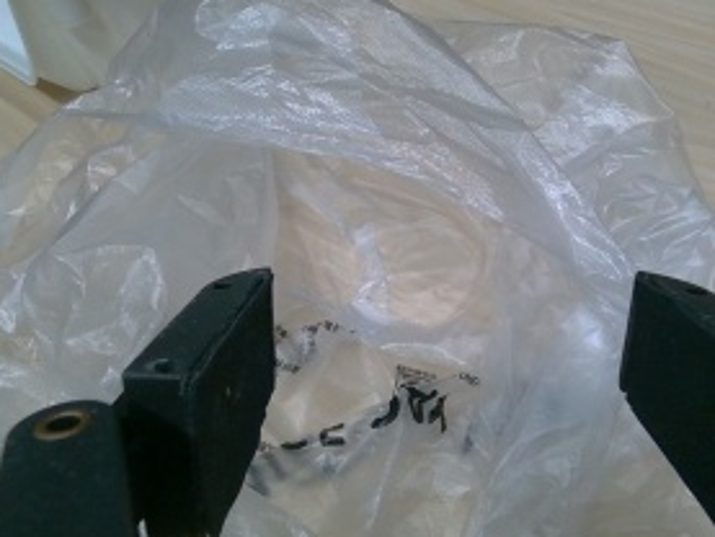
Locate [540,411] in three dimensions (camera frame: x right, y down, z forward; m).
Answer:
(0.057, 0.045, 0.172)

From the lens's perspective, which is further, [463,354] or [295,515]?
[463,354]

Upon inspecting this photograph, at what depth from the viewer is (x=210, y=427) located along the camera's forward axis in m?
0.072

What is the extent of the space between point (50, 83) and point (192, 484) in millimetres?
368

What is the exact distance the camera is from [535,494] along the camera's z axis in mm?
156

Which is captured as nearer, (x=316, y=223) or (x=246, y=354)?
(x=246, y=354)

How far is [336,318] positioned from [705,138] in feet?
0.640

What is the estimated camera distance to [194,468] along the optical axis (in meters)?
0.068

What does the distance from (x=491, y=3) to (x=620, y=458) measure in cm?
28.7

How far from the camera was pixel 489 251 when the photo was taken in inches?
8.51

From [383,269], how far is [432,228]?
2.6 cm

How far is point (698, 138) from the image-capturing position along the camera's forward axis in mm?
255

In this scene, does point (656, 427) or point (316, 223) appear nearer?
point (656, 427)

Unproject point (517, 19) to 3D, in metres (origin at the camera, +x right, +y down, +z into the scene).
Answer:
(0.097, -0.150, 0.330)

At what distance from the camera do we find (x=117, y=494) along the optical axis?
0.053m

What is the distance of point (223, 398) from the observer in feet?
0.248

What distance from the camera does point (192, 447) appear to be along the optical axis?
68 millimetres
